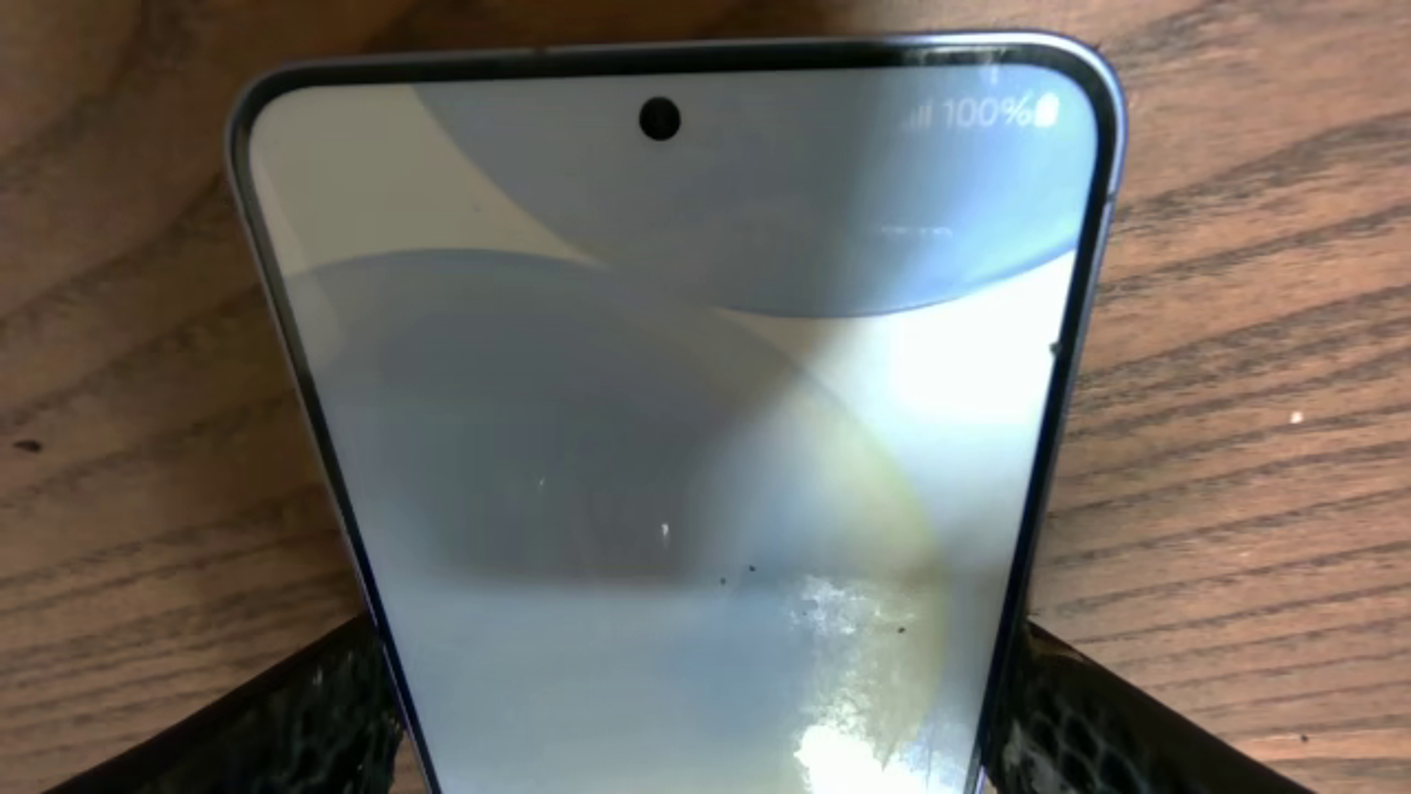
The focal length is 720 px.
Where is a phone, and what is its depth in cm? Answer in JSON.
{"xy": [684, 276], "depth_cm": 6.1}
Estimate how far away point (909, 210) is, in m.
0.058
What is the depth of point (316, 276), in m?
0.063
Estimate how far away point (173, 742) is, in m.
0.061
